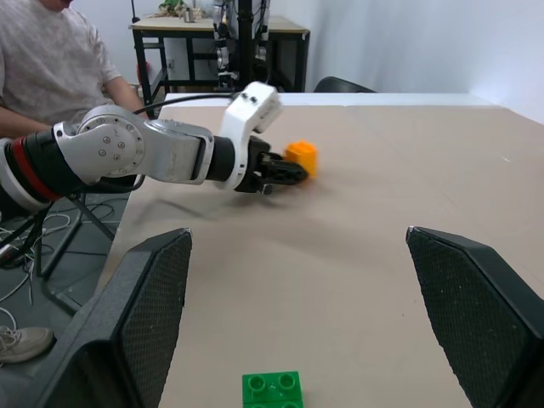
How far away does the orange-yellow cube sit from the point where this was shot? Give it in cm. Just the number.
41.3
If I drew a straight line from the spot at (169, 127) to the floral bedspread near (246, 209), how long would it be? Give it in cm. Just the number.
No floral bedspread in view
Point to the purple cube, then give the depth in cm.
No purple cube in this image
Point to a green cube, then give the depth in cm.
(273, 389), 17.0 centimeters
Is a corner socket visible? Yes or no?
No
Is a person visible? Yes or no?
Yes
